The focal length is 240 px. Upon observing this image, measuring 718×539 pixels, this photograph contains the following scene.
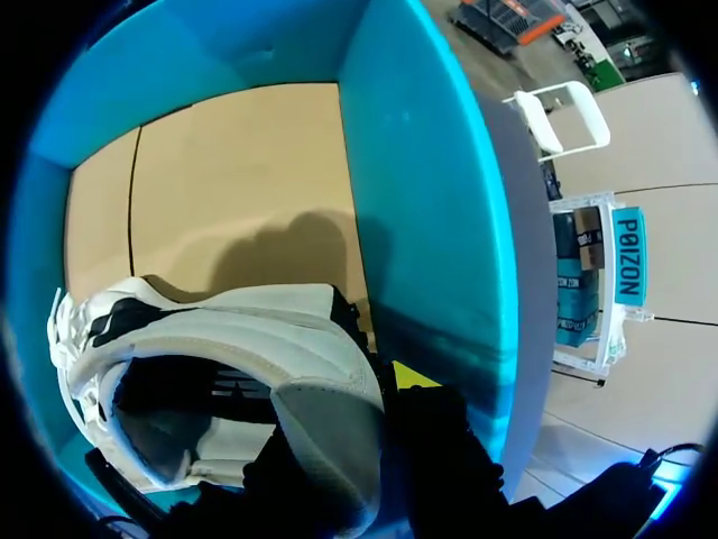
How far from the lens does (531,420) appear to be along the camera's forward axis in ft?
1.011

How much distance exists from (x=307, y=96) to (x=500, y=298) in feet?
0.725

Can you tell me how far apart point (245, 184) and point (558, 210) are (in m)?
1.240

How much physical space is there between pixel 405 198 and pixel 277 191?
0.109m

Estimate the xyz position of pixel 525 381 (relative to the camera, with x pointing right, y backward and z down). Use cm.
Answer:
(23.2, -28.3, 16.2)

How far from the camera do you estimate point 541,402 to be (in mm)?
315

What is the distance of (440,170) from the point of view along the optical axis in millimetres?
80

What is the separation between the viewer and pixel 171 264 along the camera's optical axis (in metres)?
0.136

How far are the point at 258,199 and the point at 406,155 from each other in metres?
0.120

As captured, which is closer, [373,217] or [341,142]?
[373,217]

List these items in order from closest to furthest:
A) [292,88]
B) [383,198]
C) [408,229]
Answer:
[408,229] < [383,198] < [292,88]

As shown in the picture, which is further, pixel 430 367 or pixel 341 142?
pixel 341 142

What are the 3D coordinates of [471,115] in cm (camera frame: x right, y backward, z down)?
(3.2, -6.0, -5.3)

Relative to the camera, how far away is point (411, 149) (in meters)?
0.095

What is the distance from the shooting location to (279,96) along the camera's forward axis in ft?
0.508

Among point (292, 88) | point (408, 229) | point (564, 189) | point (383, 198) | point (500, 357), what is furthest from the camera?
point (564, 189)

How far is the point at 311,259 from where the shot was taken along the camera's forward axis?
0.175 m

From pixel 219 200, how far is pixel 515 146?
0.370m

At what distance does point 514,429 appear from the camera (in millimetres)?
289

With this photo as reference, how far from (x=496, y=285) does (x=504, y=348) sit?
0.072 ft

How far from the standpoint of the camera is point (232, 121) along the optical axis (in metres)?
0.144

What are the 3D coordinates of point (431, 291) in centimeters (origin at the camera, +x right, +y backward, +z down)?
(2.5, -10.4, 0.7)

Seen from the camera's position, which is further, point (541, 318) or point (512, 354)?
point (541, 318)
